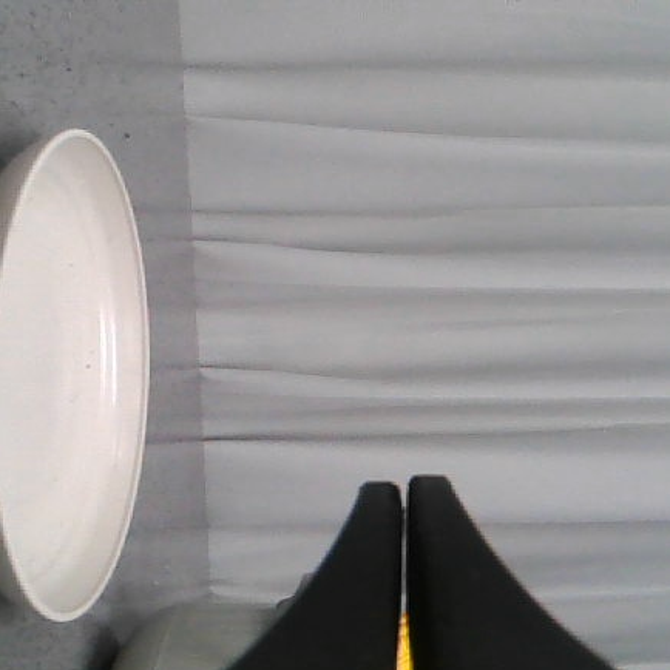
<question>Robot self-check: advance 17 centimeters in gripper direction; still short of the white plate?
A. Yes
B. No</question>
<answer>A</answer>
<question>Side of the white plate with respect to the end effector: left or right?
A. right
B. left</question>
<answer>B</answer>
